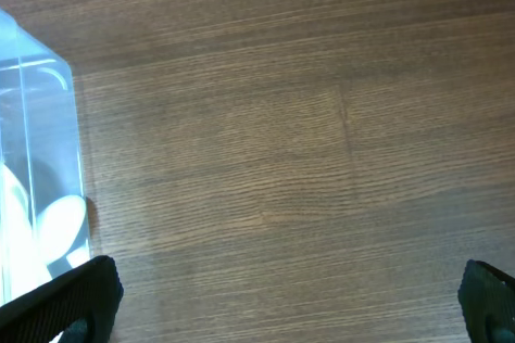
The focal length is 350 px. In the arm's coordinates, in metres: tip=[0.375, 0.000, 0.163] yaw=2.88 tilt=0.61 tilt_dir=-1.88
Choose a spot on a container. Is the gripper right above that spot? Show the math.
Container: pixel (8, 259)
Spot straight below the gripper: (283, 234)
Gap right in the picture ≈ -0.142 m
Gap up in the picture ≈ -0.008 m
Picture right, in the arm's axes = (cos(yaw), sin(yaw)) = (cos(2.88), sin(2.88)) = (-0.966, 0.259)
Picture up, in the arm's axes = (-sin(yaw), cos(yaw)) = (-0.259, -0.966)
Move = gap right · picture right + gap up · picture up = -0.142 · (-0.966, 0.259) + (-0.008) · (-0.259, -0.966) = (0.139, -0.029) m
New position = tip + move = (0.375, 0.000) + (0.139, -0.029) = (0.514, -0.029) m
Length of the move = √(0.139² + (-0.029)²) = 0.142 m
Lined up (within 0.02 m)? 0.142 ≥ 0.02, so no
